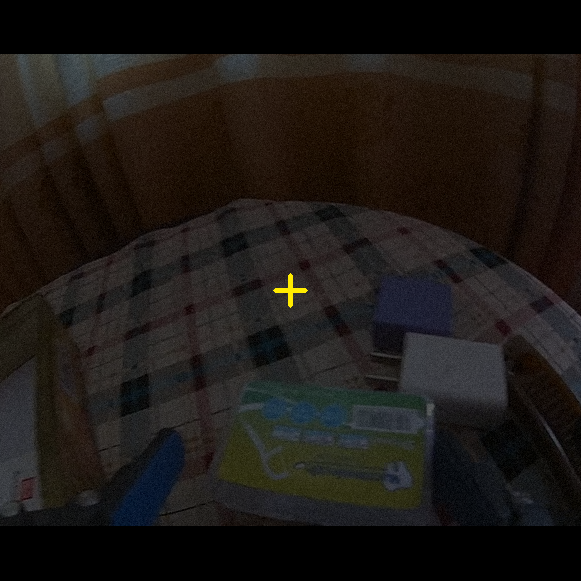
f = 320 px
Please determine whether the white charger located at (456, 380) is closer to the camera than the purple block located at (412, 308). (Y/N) Y
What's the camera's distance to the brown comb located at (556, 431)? 8.5 centimetres
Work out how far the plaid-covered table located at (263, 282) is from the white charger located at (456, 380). 13.7 centimetres
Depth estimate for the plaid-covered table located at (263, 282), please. 21.0 centimetres
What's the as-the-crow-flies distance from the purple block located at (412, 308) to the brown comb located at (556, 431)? 9.3 centimetres
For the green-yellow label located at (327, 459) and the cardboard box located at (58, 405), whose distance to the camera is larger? The cardboard box
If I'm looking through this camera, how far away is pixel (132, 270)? 25.2 centimetres
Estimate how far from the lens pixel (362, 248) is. 21.7 centimetres
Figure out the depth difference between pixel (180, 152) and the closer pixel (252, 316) 19.4 centimetres
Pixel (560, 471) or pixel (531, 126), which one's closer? Pixel (560, 471)
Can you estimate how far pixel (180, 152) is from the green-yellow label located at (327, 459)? 41.5 centimetres
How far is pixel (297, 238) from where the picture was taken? 23.8 centimetres
